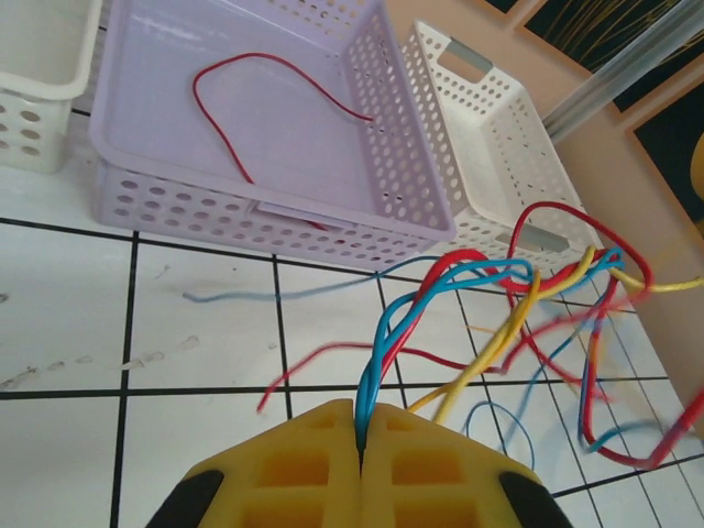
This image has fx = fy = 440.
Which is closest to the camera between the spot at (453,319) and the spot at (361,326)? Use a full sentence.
Between the spot at (453,319) and the spot at (361,326), the one more in the foreground is the spot at (361,326).
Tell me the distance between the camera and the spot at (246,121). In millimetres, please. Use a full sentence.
In this image, the depth of the spot at (246,121) is roughly 391 mm.
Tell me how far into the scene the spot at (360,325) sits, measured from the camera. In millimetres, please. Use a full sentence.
Seen from the camera, the spot at (360,325) lies at a depth of 354 mm.
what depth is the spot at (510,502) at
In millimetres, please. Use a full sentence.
From the lens, the spot at (510,502) is about 57 mm away.
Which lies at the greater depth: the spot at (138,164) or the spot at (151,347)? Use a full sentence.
Checking the spot at (138,164) against the spot at (151,347), the farther from the camera turns out to be the spot at (151,347).
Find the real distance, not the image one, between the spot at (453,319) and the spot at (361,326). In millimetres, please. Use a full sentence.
In the real scene, the spot at (453,319) and the spot at (361,326) are separated by 113 mm, point to point.
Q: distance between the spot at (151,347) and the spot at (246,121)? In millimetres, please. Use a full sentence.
Taking depth into account, the spot at (151,347) and the spot at (246,121) are 224 mm apart.
